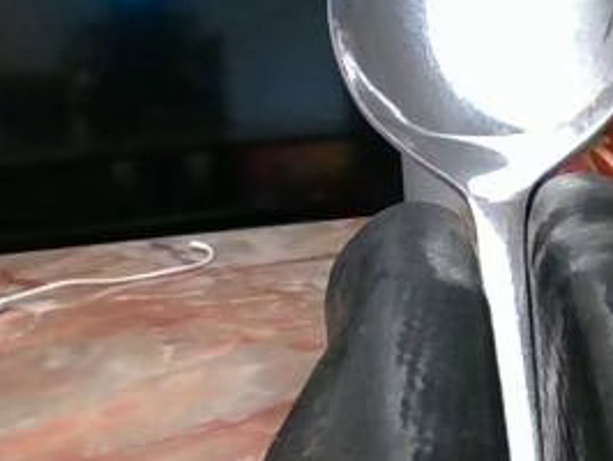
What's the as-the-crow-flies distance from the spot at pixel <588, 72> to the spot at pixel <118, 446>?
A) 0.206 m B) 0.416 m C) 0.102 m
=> B) 0.416 m
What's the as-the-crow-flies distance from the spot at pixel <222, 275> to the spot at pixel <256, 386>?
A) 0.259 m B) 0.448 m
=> A) 0.259 m
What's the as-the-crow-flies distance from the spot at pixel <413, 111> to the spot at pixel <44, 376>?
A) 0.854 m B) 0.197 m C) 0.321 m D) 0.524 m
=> D) 0.524 m
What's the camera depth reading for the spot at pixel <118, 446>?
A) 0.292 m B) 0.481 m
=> B) 0.481 m
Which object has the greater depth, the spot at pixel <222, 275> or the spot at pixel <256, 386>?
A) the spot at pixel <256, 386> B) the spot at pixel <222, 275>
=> B) the spot at pixel <222, 275>
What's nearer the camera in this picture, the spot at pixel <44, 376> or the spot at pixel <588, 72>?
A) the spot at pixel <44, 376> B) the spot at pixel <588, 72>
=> B) the spot at pixel <588, 72>
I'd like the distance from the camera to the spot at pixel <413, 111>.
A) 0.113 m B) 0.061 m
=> A) 0.113 m
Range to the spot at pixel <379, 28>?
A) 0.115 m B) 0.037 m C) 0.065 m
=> A) 0.115 m
